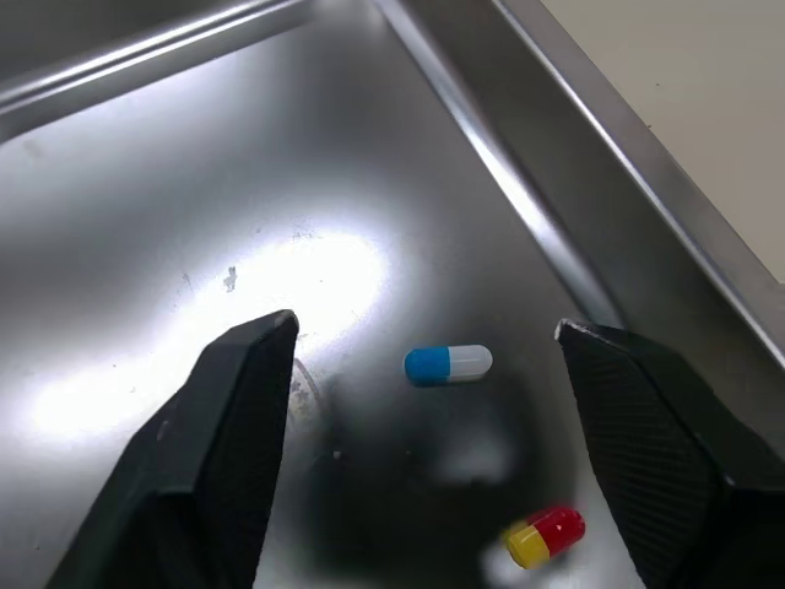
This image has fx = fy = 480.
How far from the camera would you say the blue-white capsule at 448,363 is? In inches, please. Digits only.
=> 4.8
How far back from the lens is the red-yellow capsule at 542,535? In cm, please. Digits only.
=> 10.3
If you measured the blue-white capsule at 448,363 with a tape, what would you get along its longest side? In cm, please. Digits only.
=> 2.3
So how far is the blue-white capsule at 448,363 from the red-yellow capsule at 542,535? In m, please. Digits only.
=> 0.044
